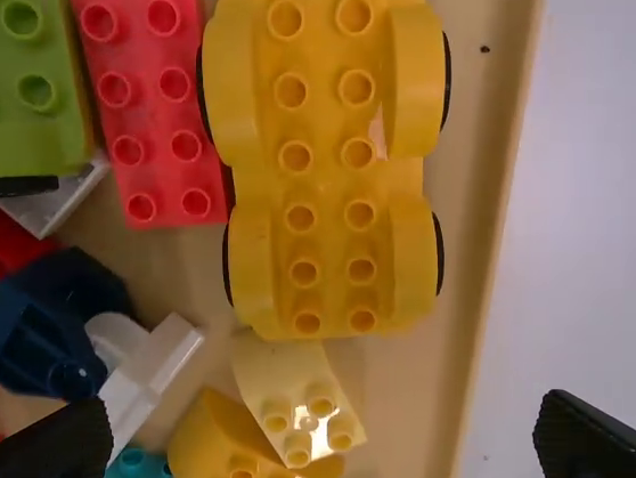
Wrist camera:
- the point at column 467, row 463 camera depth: 182 mm.
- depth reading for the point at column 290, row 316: 130 mm.
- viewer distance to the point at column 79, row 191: 130 mm.
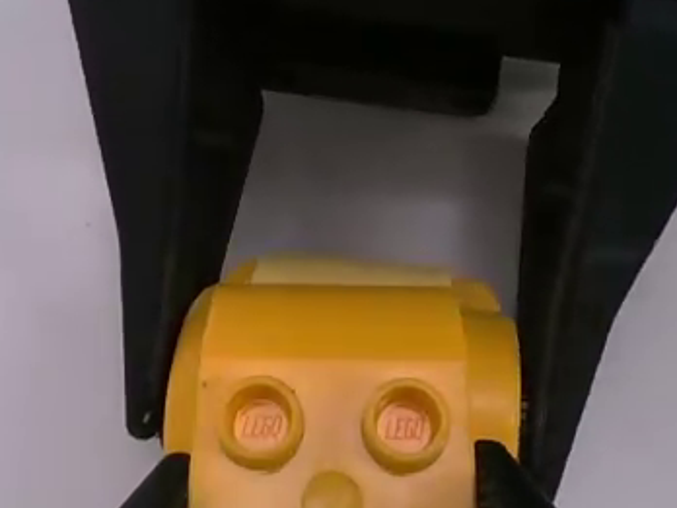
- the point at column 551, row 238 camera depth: 116 mm.
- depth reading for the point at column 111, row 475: 142 mm.
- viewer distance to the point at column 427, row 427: 88 mm.
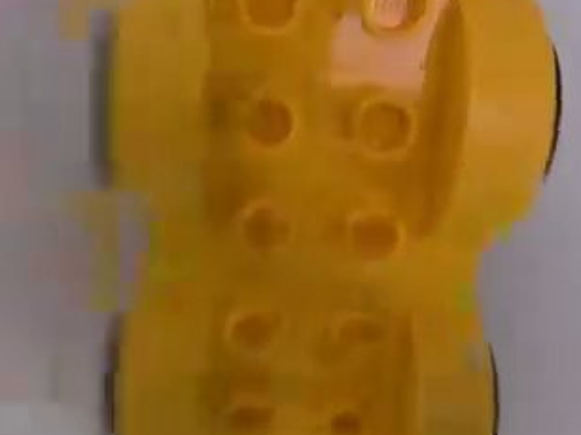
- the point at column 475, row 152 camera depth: 94 mm.
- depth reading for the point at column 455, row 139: 95 mm.
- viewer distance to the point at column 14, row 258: 128 mm.
